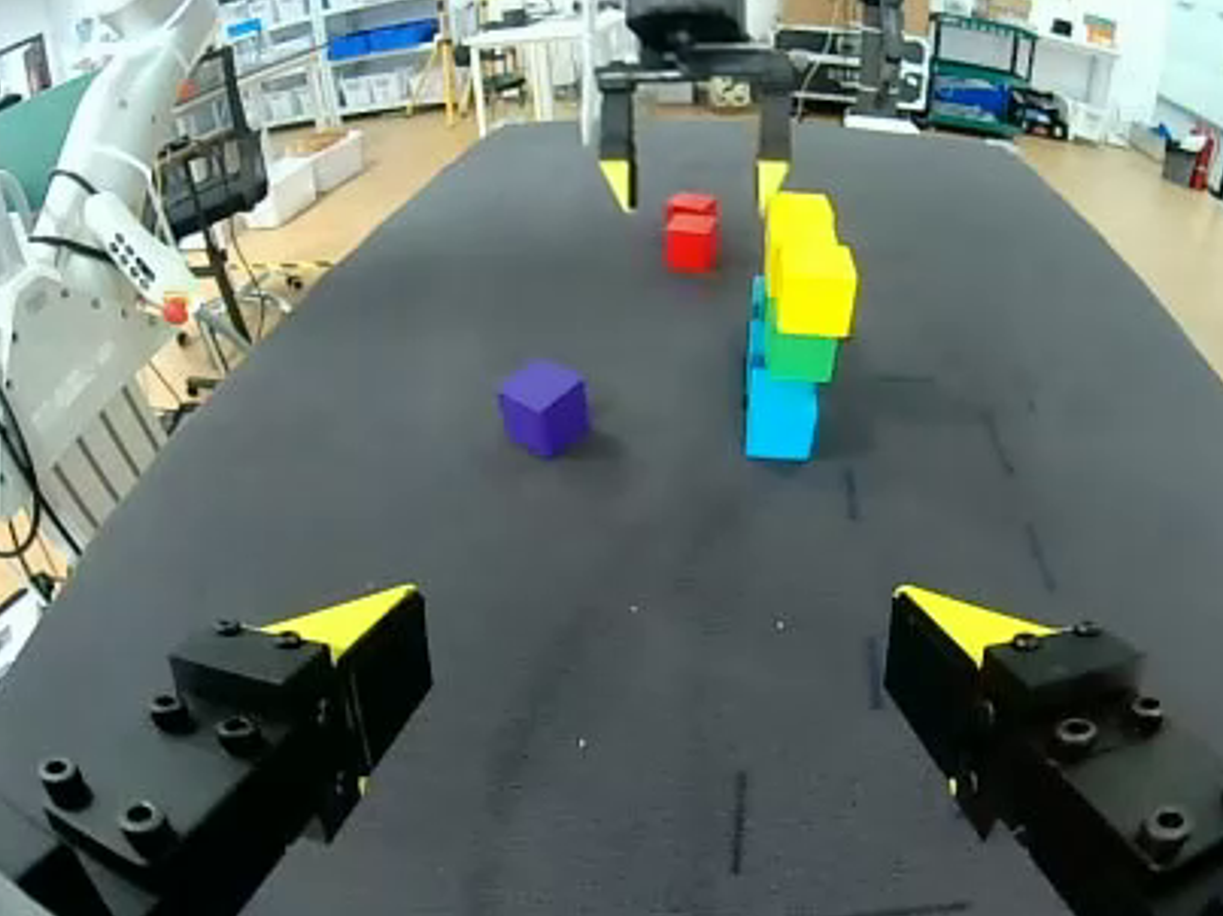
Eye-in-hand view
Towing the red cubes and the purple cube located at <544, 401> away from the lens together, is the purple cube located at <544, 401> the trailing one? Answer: Yes
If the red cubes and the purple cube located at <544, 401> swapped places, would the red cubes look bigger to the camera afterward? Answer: Yes
